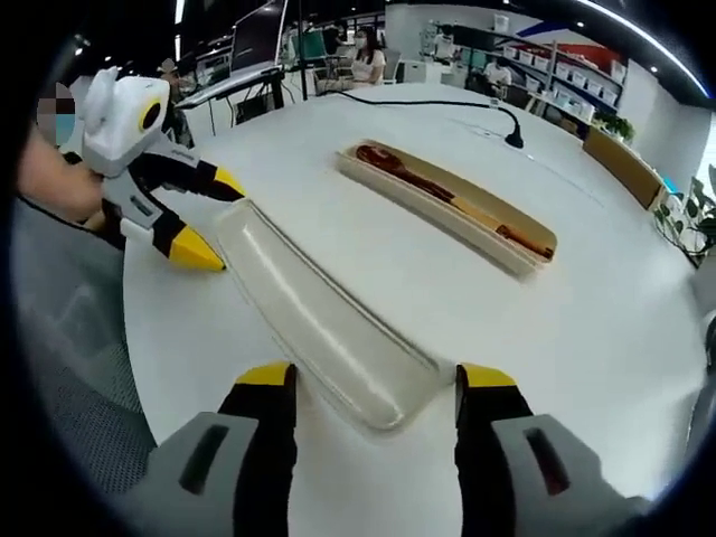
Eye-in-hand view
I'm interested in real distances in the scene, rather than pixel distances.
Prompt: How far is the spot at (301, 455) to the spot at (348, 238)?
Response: 153 mm.

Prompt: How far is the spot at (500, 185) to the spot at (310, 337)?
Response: 258 mm.

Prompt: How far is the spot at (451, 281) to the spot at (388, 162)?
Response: 135 mm.

